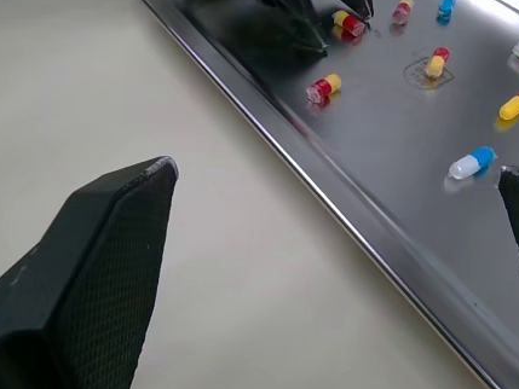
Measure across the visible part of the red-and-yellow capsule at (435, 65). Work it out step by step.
Actual size ≈ 1.7 cm
Opposite edges: (431, 78), (442, 47)
Apparent size = √((442 − 431)² + (78 − 47)²) = 33 px
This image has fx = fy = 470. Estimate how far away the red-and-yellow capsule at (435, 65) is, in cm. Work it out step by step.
Depth = focal length × actual size / apparent size = 470 × 1.7 / 33 = 24.2 cm
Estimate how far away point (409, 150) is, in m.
0.20
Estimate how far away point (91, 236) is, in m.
0.07
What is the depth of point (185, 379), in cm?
13.9
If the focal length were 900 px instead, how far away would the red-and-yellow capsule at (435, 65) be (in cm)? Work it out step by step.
Depth = focal length × actual size / apparent size = 900 × 1.7 / 33 = 46.4 cm
